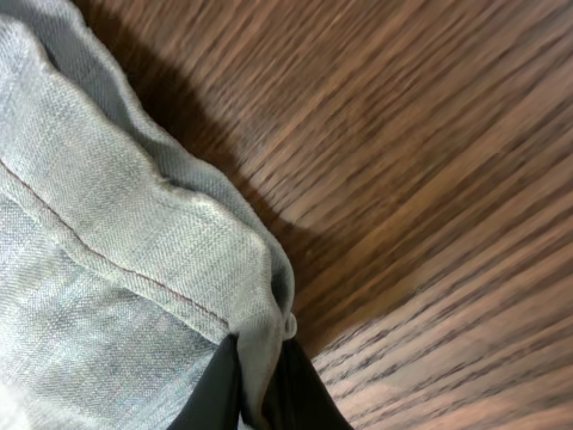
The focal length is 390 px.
The estimated distance from the denim hem at (127, 239) to the spot at (468, 142) is 73 mm.
The distance between the lens and the spot at (92, 135) is 78 mm.
The vector from the spot at (525, 135) to the spot at (376, 364) has a length of 59 mm.
The denim hem at (127, 239) sits 87 mm from the camera.
